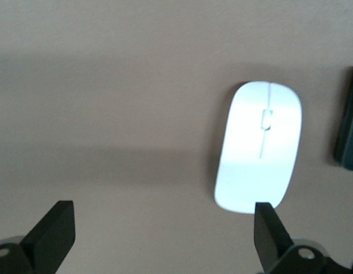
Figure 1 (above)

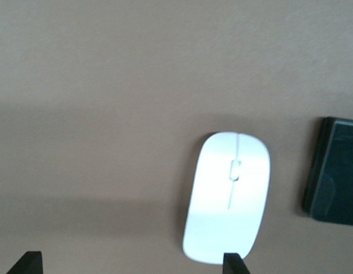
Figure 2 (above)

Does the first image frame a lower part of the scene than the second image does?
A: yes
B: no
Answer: A: yes
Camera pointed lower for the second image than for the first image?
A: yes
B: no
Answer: B: no
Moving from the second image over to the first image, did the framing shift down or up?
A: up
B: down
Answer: B: down
